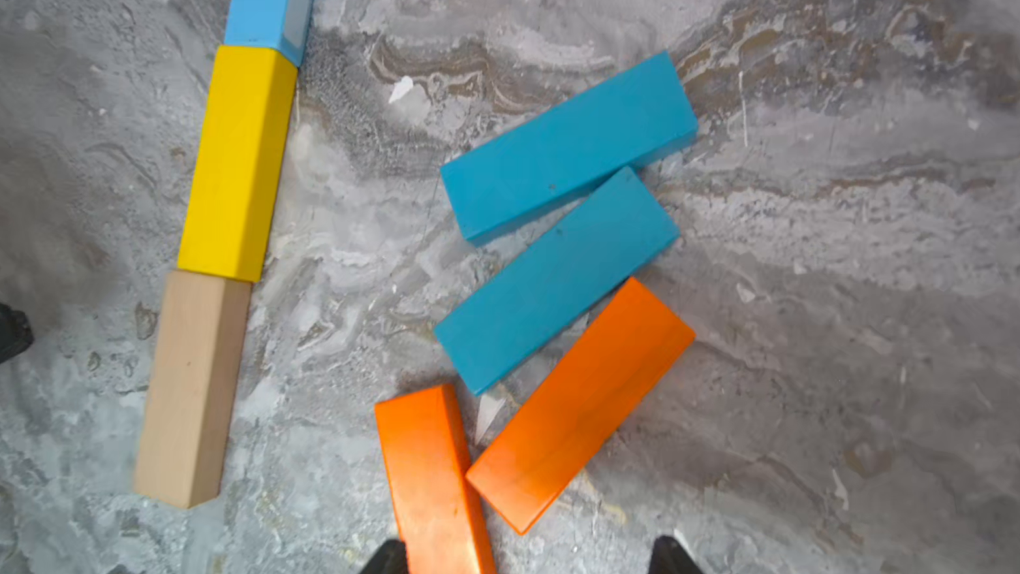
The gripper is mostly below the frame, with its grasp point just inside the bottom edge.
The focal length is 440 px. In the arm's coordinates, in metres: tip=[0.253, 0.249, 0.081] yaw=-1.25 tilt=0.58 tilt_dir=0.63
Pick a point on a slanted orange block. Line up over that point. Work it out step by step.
Slanted orange block: at (581, 402)
Where the gripper would land: (568, 487)
Gap right in the image ≈ 0.005 m
Gap up in the image ≈ 0.027 m
Image right, in the arm's axes = (cos(yaw), sin(yaw)) = (cos(-1.25), sin(-1.25)) = (0.315, -0.949)
Image up, in the arm's axes = (-sin(yaw), cos(yaw)) = (0.949, 0.315)
Move = gap right · image right + gap up · image up = 0.005 · (0.315, -0.949) + 0.027 · (0.949, 0.315) = (0.027, 0.004) m
Goal = tip + move = (0.253, 0.249) + (0.027, 0.004) = (0.280, 0.253) m
Distance to move = √(0.027² + 0.004²) = 0.027 m
Lined up to begin with (within 0.02 m)? 0.027 ≥ 0.02, so no
